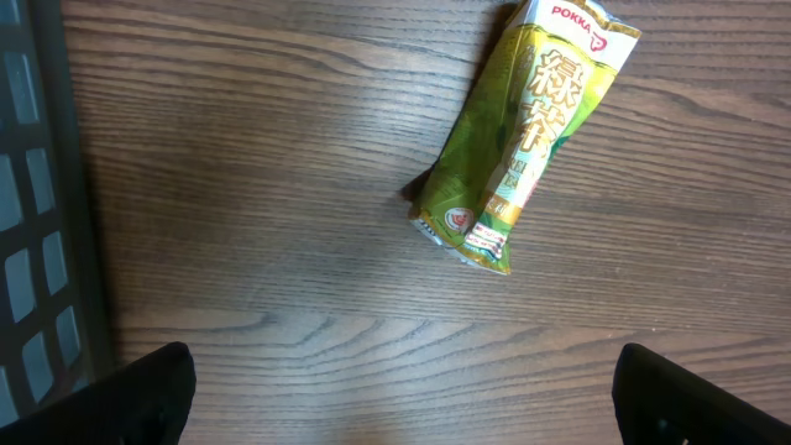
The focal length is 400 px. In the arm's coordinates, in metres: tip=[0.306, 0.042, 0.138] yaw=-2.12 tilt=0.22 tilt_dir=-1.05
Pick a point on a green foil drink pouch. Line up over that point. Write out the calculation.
Green foil drink pouch: at (566, 43)
Where the gripper would land: (369, 215)
Offset right in the picture ≈ 0.084 m
Offset up in the picture ≈ 0.088 m
Picture right, in the arm's axes = (cos(yaw), sin(yaw)) = (cos(-2.12), sin(-2.12)) = (-0.522, -0.853)
Picture up, in the arm's axes = (-sin(yaw), cos(yaw)) = (0.853, -0.522)
Move = offset right × picture right + offset up × picture up = 0.084 × (-0.522, -0.853) + 0.088 × (0.853, -0.522) = (0.031, -0.118) m
Target = tip + move = (0.306, 0.042) + (0.031, -0.118) = (0.337, -0.076) m
Length of the move = √(0.031² + (-0.118)²) = 0.122 m
Lined up already (within 0.02 m)? 0.122 ≥ 0.02, so no
